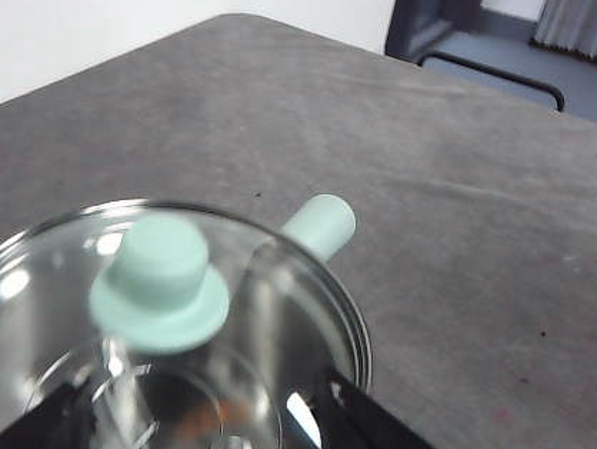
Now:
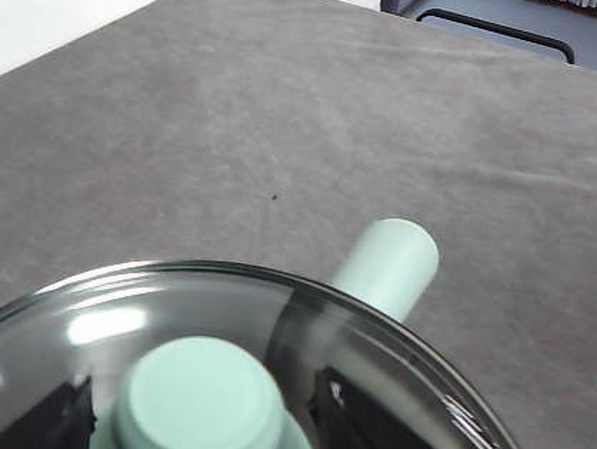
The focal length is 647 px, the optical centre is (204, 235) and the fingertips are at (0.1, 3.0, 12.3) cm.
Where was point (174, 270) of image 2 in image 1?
[164, 207]
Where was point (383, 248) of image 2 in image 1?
[314, 212]
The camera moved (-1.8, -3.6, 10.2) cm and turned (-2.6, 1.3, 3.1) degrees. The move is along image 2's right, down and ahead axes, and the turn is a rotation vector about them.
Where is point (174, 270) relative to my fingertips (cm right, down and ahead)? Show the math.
Match in image 1: (164, 207)
Lens distortion: small
Without the rotation = (164, 207) rotated by (2.6, -1.3, -3.1) degrees = (147, 180)
Disparity in y = 180 − 270 = -90 px
Pixels from centre = 180 − 235 = -55 px
Depth = (focal length × move down − pixels from centre × move ahead) / disparity = (647 × (-3.6) − (-55) × 10.2) / (-90) = (-2329.2 − (-561)) / (-90) = -1768.2 / (-90) = 19.6 cm
Right of the camera = (x − centre x) × depth / focal length = (174 − 204) × 19.6 / 647 = -0.9 cm
Down from the camera = (y − centre y) × depth / focal length = (270 − 235) × 19.6 / 647 = 1.1 cm
Offset = (right, down, depth) − fingertips = (-0.9, 1.1, 19.6) − (0.1, 3.0, 12.3) = (-1.0, -1.9, 7.3) cm
Would closing now pinch that exact spot? no
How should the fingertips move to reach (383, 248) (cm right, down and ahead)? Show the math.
Match in image 1: (314, 212)
Lens distortion: small
Without the rotation = (314, 212) rotated by (2.6, -1.3, -3.1) degrees = (297, 177)
Disparity in x = 297 − 383 = -86 px
Pixels from centre = 297 − 204 = 93 px
Depth = (focal length × move right − pixels from centre × move ahead) / disparity = (647 × (-1.8) − 93 × 10.2) / (-86) = (-1164.6 − 948.6) / (-86) = -2113.2 / (-86) = 24.6 cm
Right of the camera = (x − centre x) × depth / focal length = (383 − 204) × 24.6 / 647 = 6.8 cm
Down from the camera = (y − centre y) × depth / focal length = (248 − 235) × 24.6 / 647 = 0.5 cm
Offset = (right, down, depth) − fingertips = (6.8, 0.5, 24.6) − (0.1, 3.0, 12.3) = (6.7, -2.5, 12.3) cm
Would closing now pinch that exact spot? no
